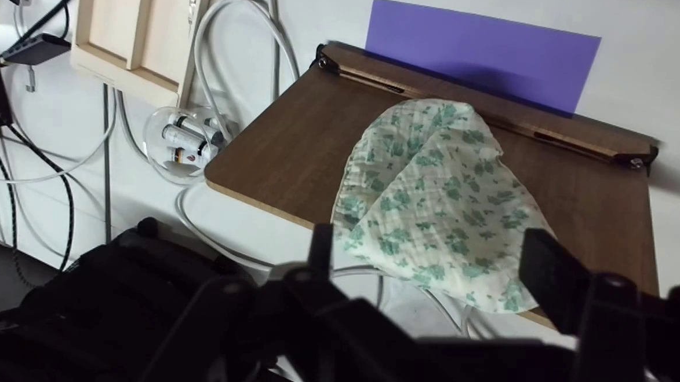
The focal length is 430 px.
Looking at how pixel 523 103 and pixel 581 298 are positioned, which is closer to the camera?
pixel 581 298

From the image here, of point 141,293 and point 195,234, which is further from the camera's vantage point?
point 195,234

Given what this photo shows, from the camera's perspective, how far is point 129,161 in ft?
2.512

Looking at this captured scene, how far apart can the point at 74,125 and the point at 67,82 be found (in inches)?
3.03

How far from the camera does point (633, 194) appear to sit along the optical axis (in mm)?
420

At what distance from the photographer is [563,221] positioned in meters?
0.385

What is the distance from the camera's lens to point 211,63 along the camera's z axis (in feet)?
2.110

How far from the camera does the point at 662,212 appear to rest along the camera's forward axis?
48.5cm

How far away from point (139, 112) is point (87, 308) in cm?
32.7

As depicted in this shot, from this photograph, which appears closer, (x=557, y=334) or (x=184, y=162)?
(x=557, y=334)

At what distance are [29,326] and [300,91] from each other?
1.720ft

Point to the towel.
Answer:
(442,191)

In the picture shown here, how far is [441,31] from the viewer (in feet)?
1.679

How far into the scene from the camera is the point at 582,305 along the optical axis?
0.407 ft

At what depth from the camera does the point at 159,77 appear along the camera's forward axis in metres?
0.667

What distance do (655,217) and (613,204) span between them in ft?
0.440

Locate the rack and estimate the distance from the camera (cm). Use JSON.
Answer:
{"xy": [291, 144], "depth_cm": 43.5}

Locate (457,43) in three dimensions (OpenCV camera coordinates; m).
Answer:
(0.141, -0.177, 0.510)

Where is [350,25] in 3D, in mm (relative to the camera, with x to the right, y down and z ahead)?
(14, -213, 551)
